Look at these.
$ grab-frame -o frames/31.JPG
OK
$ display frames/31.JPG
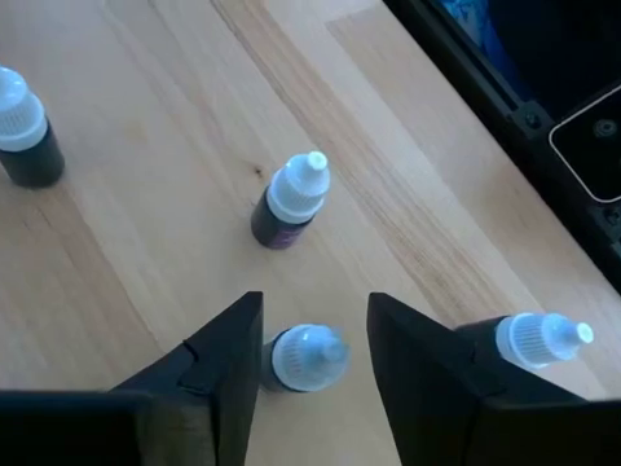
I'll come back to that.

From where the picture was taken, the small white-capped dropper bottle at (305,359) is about 4.1 inches away.
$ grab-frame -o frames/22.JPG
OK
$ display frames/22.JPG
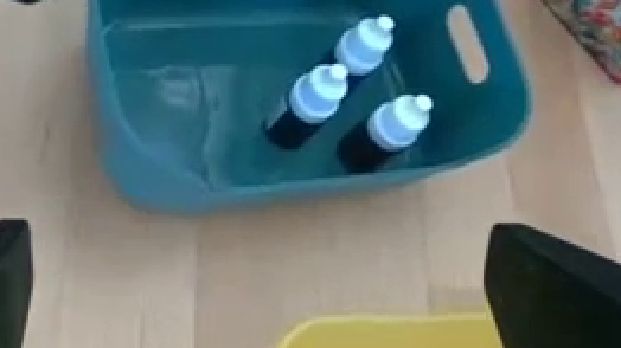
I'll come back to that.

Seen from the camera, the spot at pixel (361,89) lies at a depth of 13.1 inches.
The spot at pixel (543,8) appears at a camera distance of 15.9 inches.
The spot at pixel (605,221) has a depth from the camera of 14.3 inches.
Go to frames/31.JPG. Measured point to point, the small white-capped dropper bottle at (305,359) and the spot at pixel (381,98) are 5.6 inches apart.
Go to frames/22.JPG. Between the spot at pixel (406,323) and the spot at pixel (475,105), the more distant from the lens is the spot at pixel (475,105).
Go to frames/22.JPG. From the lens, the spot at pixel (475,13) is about 12.2 inches away.
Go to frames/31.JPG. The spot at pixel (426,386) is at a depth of 2.9 inches.
